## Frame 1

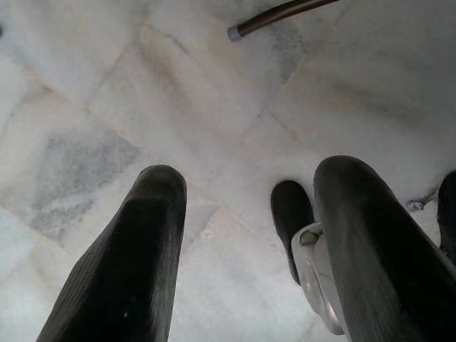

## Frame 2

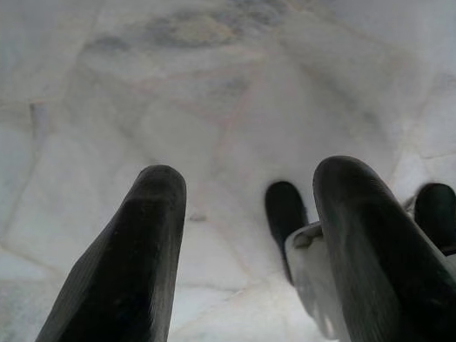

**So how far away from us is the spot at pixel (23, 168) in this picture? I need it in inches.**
26.6 in

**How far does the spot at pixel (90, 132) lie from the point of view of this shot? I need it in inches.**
26.3 in

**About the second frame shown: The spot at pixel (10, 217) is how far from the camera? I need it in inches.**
26.6 in

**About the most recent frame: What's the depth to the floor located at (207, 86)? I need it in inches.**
25.9 in

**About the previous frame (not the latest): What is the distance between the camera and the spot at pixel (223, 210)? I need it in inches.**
25.9 in

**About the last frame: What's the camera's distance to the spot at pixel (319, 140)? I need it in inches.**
25.6 in

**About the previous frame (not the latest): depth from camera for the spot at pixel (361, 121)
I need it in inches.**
24.9 in

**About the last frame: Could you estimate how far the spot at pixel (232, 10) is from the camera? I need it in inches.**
25.7 in

